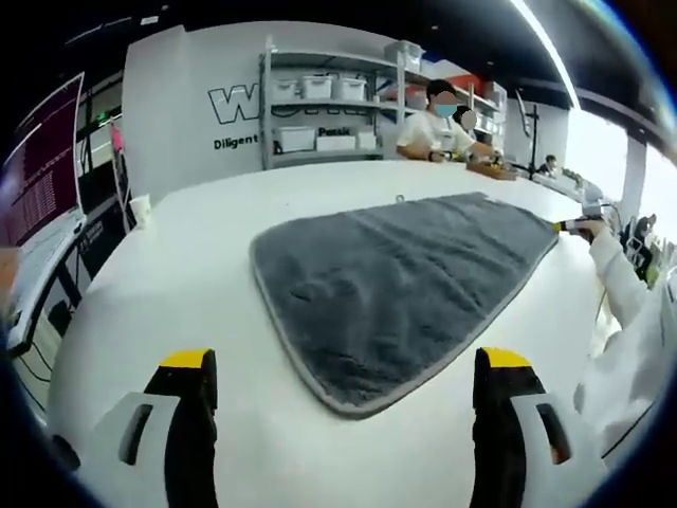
1. So how far away from us is the grey towel at (391, 286) in this picture? Reply in plain English.
The grey towel at (391, 286) appears at a camera distance of 249mm.
2. What's the distance to the white table at (191, 286) from the camera position? Reply in plain English.
From the look of it, the white table at (191, 286) is 250mm from the camera.
3. What's the spatial distance between the white table at (191, 286) and the grey towel at (391, 286)? Reply in plain English.
Measured in 3D, the distance from the white table at (191, 286) to the grey towel at (391, 286) is 258mm.
4. Which is nearest the camera out of point (334, 308) and point (273, 199)? Reply in plain English.
Of point (334, 308) and point (273, 199), the one in front from the camera's view is point (334, 308).
5. Which of the two, point (221, 93) or point (408, 156), is further from the camera? Reply in plain English.
Measured from the camera, the farther of point (221, 93) and point (408, 156) is point (221, 93).
